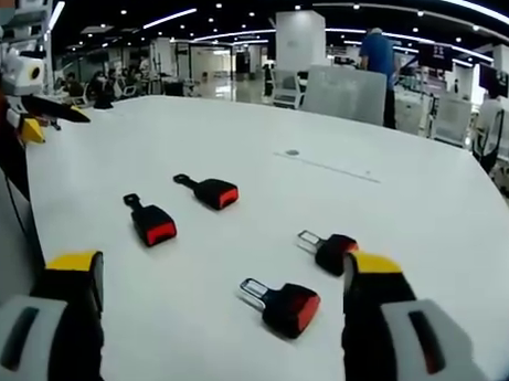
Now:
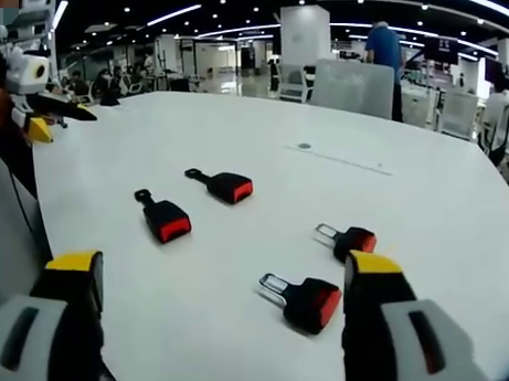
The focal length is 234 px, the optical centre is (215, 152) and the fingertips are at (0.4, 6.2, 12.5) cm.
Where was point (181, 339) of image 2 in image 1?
[165, 340]
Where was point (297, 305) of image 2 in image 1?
[276, 310]
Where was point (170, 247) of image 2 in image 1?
[156, 251]
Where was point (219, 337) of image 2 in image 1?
[200, 339]
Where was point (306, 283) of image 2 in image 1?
[285, 288]
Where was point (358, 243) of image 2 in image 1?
[340, 250]
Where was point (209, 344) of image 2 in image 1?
[191, 345]
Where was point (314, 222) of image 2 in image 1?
[297, 229]
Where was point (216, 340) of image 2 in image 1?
[198, 342]
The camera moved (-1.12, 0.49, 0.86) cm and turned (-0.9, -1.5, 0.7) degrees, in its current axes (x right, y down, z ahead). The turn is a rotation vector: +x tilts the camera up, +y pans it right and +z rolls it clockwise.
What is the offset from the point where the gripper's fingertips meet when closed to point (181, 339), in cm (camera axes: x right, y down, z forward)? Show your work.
Match in image 1: (165, 340)
Lens distortion: too large to triangulate
Estimated depth ≈ 16.3 cm
Right of the camera ≈ -3.1 cm
Down from the camera ≈ 17.3 cm
Offset = (right, down, depth) − fingertips = (-3.1, 17.3, 16.3) − (0.4, 6.2, 12.5) = (-3.5, 11.1, 3.8) cm
Would closing now pinch that exact spot? no
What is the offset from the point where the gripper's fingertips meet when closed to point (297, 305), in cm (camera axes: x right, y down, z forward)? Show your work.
Match in image 1: (276, 310)
Lens distortion: too large to triangulate
Estimated depth ≈ 16.6 cm
Right of the camera ≈ 7.4 cm
Down from the camera ≈ 13.6 cm
Offset = (right, down, depth) − fingertips = (7.4, 13.6, 16.6) − (0.4, 6.2, 12.5) = (7.0, 7.4, 4.1) cm
Would closing now pinch that exact spot? no
